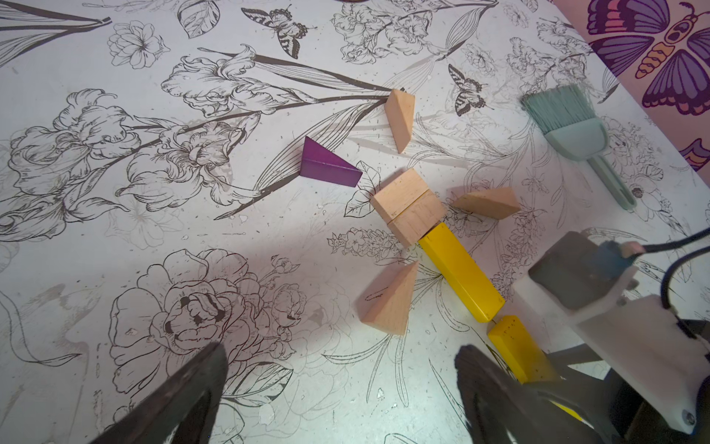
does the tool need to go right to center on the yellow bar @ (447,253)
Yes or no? Yes
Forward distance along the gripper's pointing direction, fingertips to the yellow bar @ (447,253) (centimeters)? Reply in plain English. 13.9 cm from the fingertips.
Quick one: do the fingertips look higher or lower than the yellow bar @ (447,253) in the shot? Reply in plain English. In the shot, the fingertips appear lower than the yellow bar @ (447,253).
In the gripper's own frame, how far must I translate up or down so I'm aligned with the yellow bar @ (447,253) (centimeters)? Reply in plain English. You'd move 5.1 cm down.
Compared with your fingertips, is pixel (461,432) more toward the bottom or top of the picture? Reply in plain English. Pixel (461,432) is nearer the bottom of the picture than the fingertips.
